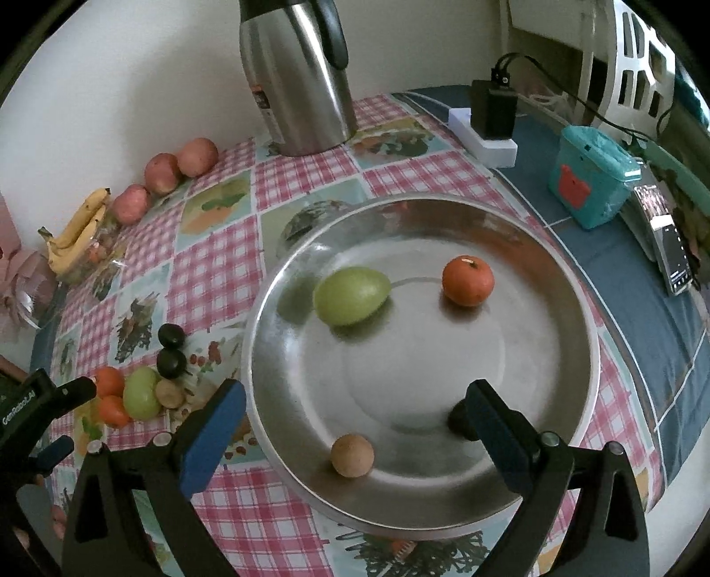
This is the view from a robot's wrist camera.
Prompt: So if the round metal tray at pixel (388, 377) were to go to where the green fruit at pixel (346, 297) is, what's that move in the camera's left/right, up/down and forward/back?
A. right by 2.8 centimeters, up by 5.3 centimeters and back by 0.4 centimeters
B. right by 2.8 centimeters, down by 5.3 centimeters and back by 0.4 centimeters
C. left by 2.8 centimeters, up by 5.3 centimeters and back by 0.4 centimeters
D. left by 2.8 centimeters, down by 5.3 centimeters and back by 0.4 centimeters
Response: C. left by 2.8 centimeters, up by 5.3 centimeters and back by 0.4 centimeters

Prompt: Is the green fruit at pixel (346, 297) skinnier than 2.7 centimeters?
A. Yes
B. No
Response: B. No

